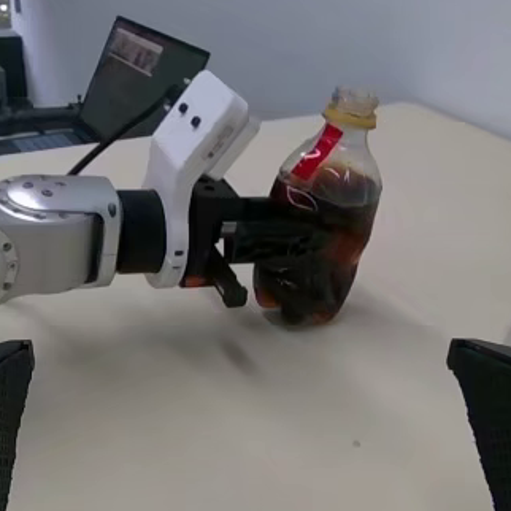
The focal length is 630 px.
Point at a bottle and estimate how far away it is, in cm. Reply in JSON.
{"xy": [329, 180], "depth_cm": 35.4}
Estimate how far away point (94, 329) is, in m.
0.391
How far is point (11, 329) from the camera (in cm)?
38.8
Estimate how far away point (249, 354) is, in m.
0.376
